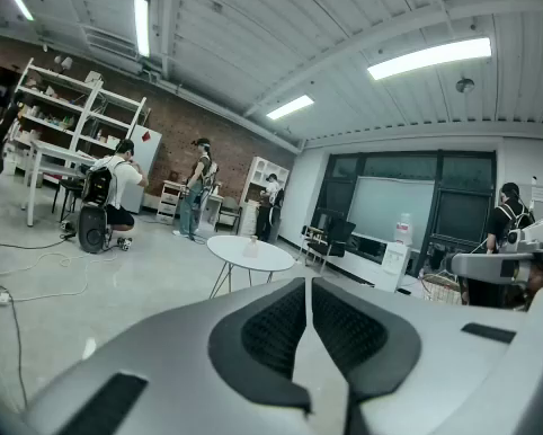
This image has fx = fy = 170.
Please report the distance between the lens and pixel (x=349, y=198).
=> 11.1 feet.
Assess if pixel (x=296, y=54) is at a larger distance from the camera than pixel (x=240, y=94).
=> No.
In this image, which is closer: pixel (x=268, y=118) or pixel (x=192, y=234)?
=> Pixel (x=192, y=234).
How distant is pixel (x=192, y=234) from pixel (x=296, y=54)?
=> 10.1 feet.
